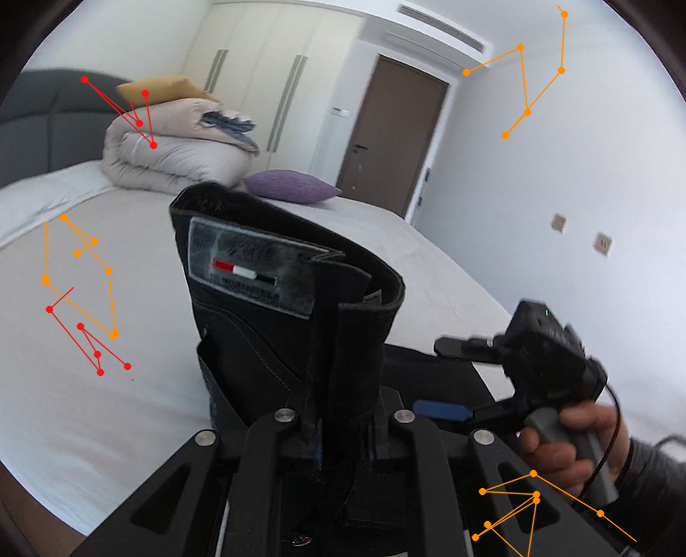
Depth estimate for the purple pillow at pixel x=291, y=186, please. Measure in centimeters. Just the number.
111.3

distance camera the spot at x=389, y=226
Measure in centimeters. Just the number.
126.8

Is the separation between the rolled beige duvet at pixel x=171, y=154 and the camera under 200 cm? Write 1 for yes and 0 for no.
1

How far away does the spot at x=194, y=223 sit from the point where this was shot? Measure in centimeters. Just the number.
11.7

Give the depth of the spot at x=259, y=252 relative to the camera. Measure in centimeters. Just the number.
11.2

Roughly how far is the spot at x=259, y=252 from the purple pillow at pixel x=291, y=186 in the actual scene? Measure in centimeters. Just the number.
112.2

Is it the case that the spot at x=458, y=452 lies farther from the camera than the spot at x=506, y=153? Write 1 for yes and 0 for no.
0

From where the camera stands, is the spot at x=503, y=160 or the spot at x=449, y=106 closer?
spot at x=503, y=160

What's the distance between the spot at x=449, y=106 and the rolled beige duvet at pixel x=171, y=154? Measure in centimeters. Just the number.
314.3

